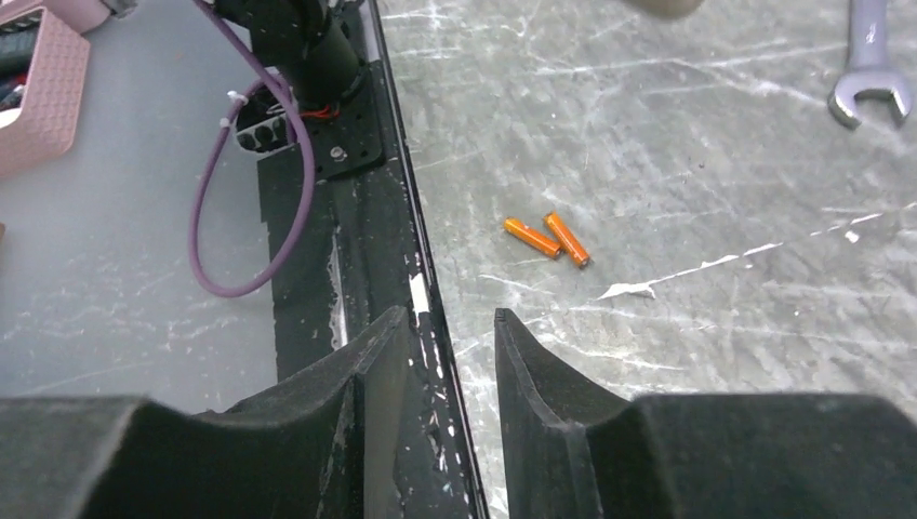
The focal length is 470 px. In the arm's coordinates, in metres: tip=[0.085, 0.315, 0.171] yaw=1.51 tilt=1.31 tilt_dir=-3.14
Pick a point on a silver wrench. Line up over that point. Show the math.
Silver wrench: pixel (871, 78)
Where the gripper would land: (521, 391)
Offset right in the picture ≈ 0.244 m
Offset up in the picture ≈ 0.190 m
Picture right, in the arm's axes = (cos(yaw), sin(yaw)) = (cos(1.51), sin(1.51)) = (0.061, 0.998)
Picture up, in the arm's axes = (-sin(yaw), cos(yaw)) = (-0.998, 0.061)
Move = offset right · picture right + offset up · picture up = 0.244 · (0.061, 0.998) + 0.190 · (-0.998, 0.061) = (-0.175, 0.255) m
New position = tip + move = (0.085, 0.315) + (-0.175, 0.255) = (-0.090, 0.570) m
Distance to move = √((-0.175)² + 0.255²) = 0.309 m
Lined up before the move (within 0.02 m)? 0.309 ≥ 0.02, so no
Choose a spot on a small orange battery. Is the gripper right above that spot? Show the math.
Small orange battery: pixel (548, 248)
Where the gripper would land: (521, 391)
Offset right in the picture ≈ 0.024 m
Offset up in the picture ≈ 0.093 m
Picture right, in the arm's axes = (cos(yaw), sin(yaw)) = (cos(1.51), sin(1.51)) = (0.061, 0.998)
Picture up, in the arm's axes = (-sin(yaw), cos(yaw)) = (-0.998, 0.061)
Move = offset right · picture right + offset up · picture up = 0.024 · (0.061, 0.998) + 0.093 · (-0.998, 0.061) = (-0.091, 0.030) m
New position = tip + move = (0.085, 0.315) + (-0.091, 0.030) = (-0.006, 0.345) m
Distance to move = √((-0.091)² + 0.030²) = 0.096 m
Lined up (within 0.02 m)? 0.096 ≥ 0.02, so no
